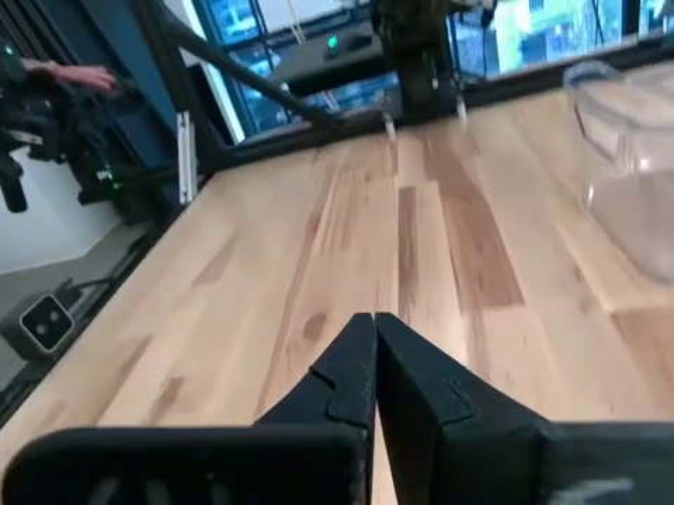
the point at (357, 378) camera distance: 0.07 m
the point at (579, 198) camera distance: 0.40 m
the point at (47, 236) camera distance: 3.13 m
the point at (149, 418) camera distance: 0.32 m
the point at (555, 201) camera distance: 0.41 m
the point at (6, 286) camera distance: 3.06 m
